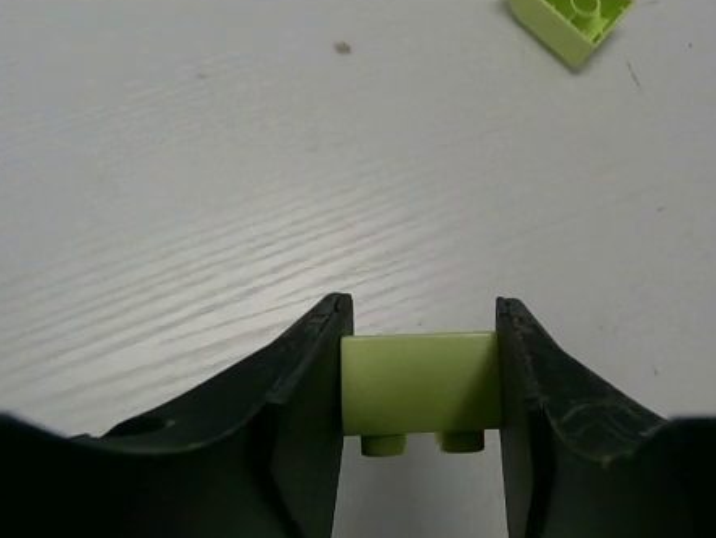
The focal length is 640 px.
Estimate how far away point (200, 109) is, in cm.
23.1
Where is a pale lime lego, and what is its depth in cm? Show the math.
Position in the image: (423, 384)
Edge pixels: (418, 333), (422, 432)
Apparent span = sqrt((422 - 418)**2 + (432 - 333)**2) = 99 px
True span ~ 1.9 cm
Distance = focal length * true span / apparent span = 640 * 1.9 / 99 = 12.3 cm
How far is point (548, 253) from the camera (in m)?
0.248
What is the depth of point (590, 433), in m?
0.072
